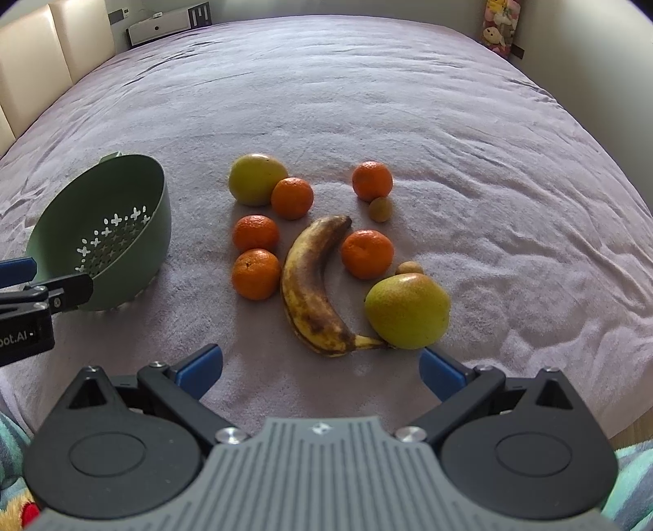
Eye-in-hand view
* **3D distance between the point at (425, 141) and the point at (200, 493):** 47 cm
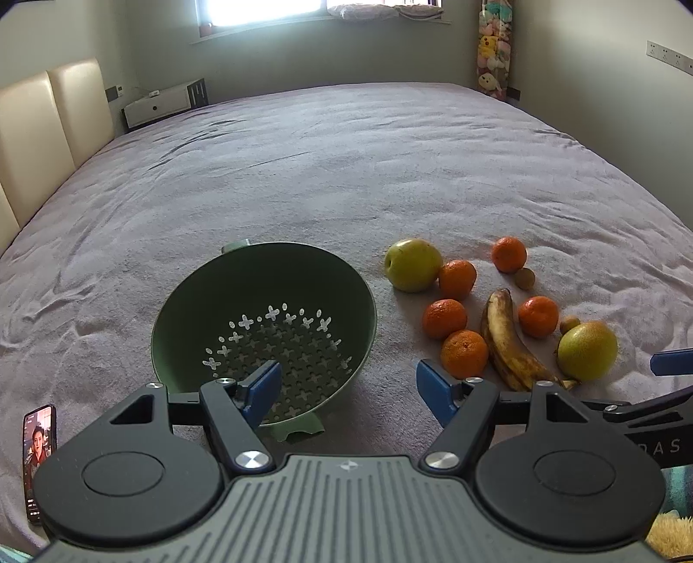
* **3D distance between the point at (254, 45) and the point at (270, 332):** 220 cm
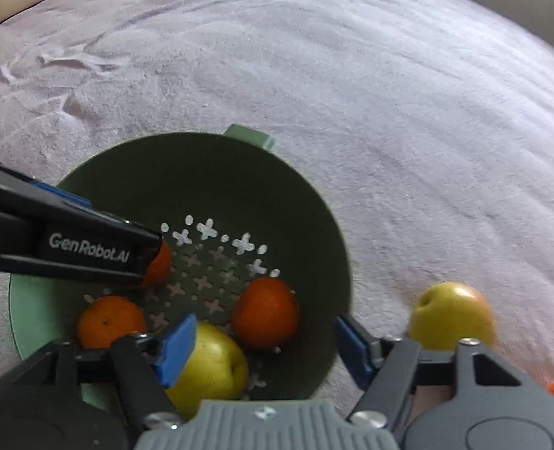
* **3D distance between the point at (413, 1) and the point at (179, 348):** 106 cm
